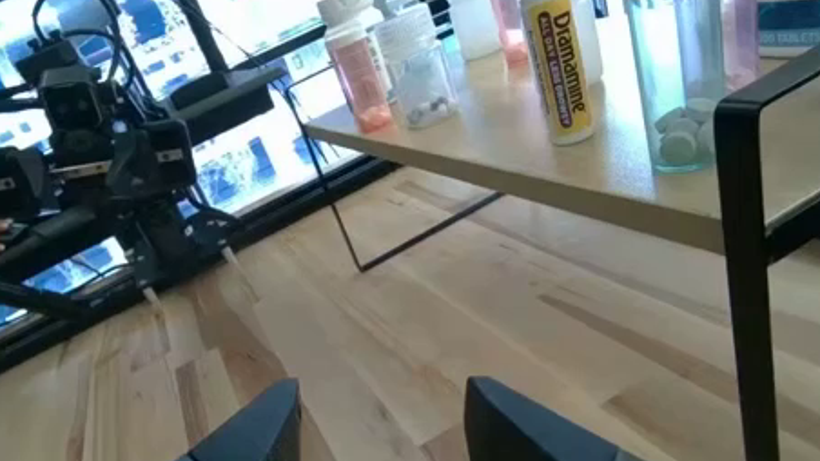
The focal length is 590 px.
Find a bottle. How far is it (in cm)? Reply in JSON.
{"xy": [575, 127], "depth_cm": 23.4}
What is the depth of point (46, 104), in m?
0.53
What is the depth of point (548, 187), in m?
0.22
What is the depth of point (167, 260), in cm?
71.0
